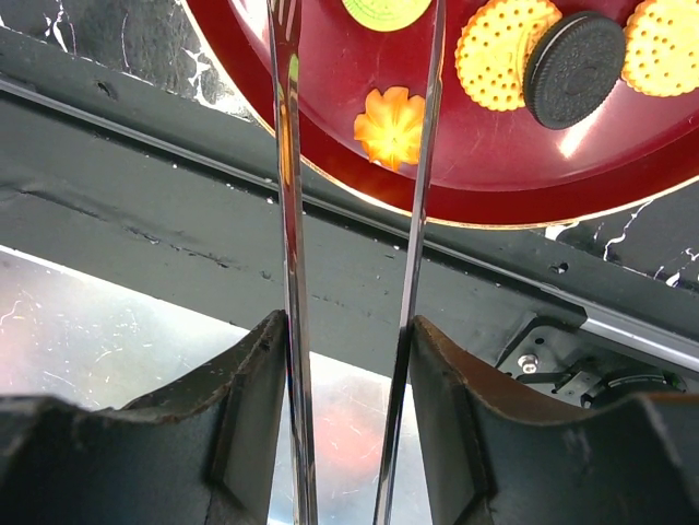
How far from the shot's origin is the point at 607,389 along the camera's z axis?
30.2 cm

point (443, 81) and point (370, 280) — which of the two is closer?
point (443, 81)

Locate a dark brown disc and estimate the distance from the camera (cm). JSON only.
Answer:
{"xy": [573, 68], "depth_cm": 17.9}

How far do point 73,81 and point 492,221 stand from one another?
0.26 meters

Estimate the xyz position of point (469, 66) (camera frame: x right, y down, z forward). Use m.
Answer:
(0.053, -0.092, 0.195)

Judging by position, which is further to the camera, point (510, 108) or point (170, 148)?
point (170, 148)

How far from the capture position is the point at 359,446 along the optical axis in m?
0.42

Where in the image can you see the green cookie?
[384,10]

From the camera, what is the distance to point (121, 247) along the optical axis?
1.000 ft

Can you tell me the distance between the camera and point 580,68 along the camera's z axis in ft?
0.59

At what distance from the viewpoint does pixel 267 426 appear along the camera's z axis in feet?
0.36

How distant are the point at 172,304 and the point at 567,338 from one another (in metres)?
0.29

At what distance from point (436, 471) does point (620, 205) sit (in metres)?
0.18

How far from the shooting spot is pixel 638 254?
25.6 cm

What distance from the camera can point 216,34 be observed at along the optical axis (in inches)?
7.72

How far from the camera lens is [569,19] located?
0.17 metres

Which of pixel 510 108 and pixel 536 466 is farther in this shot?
pixel 510 108

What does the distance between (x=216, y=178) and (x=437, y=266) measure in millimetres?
151

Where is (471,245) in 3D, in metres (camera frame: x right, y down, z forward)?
(0.079, -0.014, 0.287)

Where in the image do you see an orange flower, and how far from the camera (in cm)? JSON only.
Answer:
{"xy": [389, 125], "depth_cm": 22.0}
